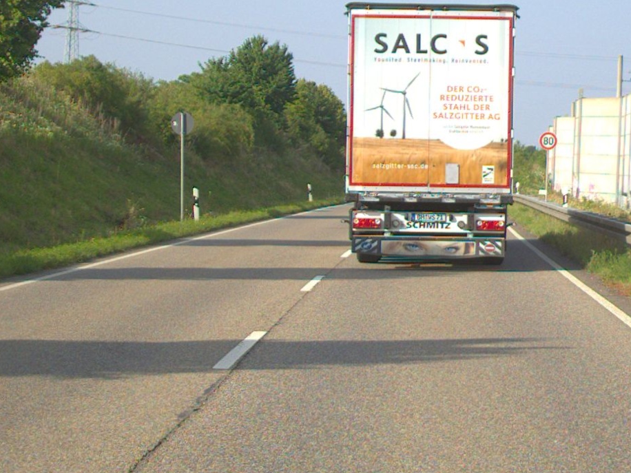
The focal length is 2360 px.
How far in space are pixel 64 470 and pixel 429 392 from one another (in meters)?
4.88

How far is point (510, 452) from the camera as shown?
1273cm

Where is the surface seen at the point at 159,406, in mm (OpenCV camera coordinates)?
(-972, 1056, 14845)

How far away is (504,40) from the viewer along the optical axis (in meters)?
34.8

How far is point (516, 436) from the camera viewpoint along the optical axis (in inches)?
532

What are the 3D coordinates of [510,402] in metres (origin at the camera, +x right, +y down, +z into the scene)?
(1.27, 1.07, 15.37)

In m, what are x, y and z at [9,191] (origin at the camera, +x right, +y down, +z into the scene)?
(-6.37, -0.93, 49.54)

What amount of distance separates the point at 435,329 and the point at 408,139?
12.6 metres

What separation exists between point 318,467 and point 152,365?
6059 mm

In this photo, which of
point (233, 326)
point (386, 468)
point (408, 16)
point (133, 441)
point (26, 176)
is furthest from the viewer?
point (26, 176)

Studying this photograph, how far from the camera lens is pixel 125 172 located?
70004mm

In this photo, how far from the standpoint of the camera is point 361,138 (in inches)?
1363

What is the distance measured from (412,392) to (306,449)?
339cm

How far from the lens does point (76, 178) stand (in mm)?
60544

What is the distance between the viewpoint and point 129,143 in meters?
78.7

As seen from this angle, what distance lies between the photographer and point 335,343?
2049 cm

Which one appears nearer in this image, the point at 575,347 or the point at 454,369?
the point at 454,369

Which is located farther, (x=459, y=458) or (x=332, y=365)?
(x=332, y=365)

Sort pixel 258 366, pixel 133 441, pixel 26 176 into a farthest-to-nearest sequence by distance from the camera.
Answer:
pixel 26 176 > pixel 258 366 > pixel 133 441

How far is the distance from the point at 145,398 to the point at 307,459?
10.1ft

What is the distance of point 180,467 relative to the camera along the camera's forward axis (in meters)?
11.8

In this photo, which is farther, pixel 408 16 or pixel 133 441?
pixel 408 16

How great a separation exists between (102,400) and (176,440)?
2.22 metres
